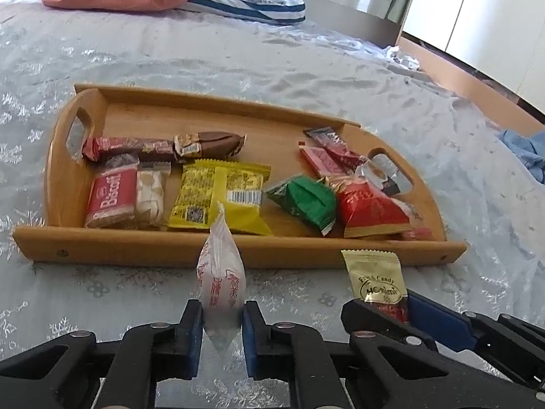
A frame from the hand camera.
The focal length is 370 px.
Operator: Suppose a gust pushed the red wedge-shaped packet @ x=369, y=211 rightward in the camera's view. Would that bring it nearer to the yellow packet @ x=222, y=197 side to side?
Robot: no
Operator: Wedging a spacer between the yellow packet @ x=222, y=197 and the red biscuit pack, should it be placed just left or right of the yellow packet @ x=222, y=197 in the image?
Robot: left
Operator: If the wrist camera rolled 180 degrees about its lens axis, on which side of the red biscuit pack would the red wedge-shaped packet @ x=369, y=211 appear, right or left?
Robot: left
